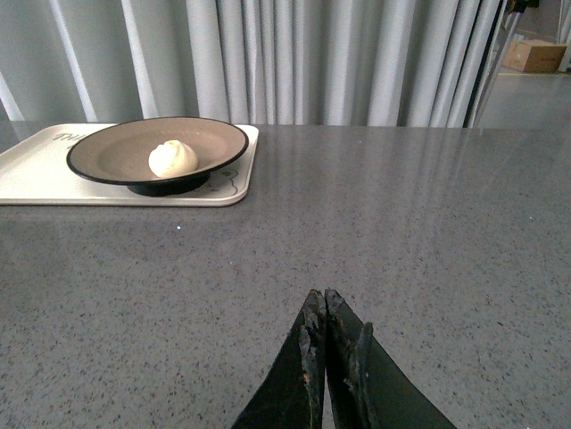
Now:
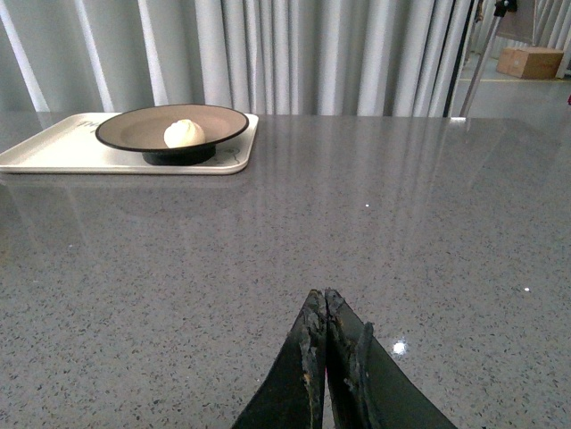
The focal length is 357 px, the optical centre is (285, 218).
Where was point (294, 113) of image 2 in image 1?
[299, 122]
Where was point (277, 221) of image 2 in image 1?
[284, 276]
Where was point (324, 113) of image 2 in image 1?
[332, 122]
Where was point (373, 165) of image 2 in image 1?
[393, 192]
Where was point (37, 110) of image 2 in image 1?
[12, 119]
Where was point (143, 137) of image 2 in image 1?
[125, 159]
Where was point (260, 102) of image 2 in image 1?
[260, 110]
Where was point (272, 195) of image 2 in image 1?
[277, 236]
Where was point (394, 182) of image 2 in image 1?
[421, 216]
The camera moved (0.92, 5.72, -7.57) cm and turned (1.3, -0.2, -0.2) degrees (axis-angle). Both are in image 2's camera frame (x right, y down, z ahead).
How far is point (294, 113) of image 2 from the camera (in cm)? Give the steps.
Match in image 1: (299, 122)
Lens distortion: small
Corrected for the turn = (299, 122) rotated by (-1.3, 0.2, 0.2) degrees = (300, 131)
Parallax in y = 131 - 113 = 18 px
Pixels from centre = 131 - 218 = -87 px
Depth = (focal length * move down - pixels from centre * move ahead) / parallax = (357 * 5.72 - (-87) * (-7.57)) / 18 = (2042.04 - 658.59) / 18 = 1383.45 / 18 = 76.9 cm
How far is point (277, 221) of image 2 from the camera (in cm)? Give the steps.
Match in image 1: (284, 276)
Lens distortion: small
Corrected for the turn = (284, 276) rotated by (-1.3, 0.2, 0.2) degrees = (285, 284)
Parallax in y = 284 - 221 = 63 px
Pixels from centre = 284 - 218 = 66 px
Depth = (focal length * move down - pixels from centre * move ahead) / parallax = (357 * 5.72 - 66 * (-7.57)) / 63 = (2042.04 - (-499.62)) / 63 = 2541.66 / 63 = 40.3 cm
